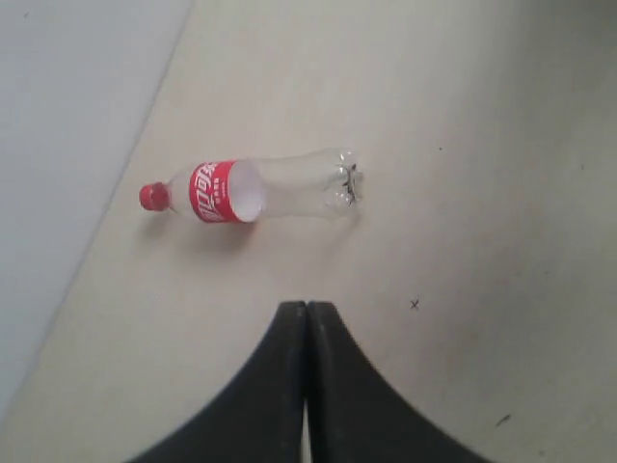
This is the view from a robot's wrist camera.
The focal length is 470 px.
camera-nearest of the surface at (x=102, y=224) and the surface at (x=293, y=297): surface at (x=293, y=297)
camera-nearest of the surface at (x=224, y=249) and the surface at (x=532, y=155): surface at (x=532, y=155)
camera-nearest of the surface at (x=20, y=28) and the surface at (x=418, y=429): surface at (x=418, y=429)
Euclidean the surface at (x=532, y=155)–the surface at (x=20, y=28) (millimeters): 446
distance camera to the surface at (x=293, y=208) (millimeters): 467
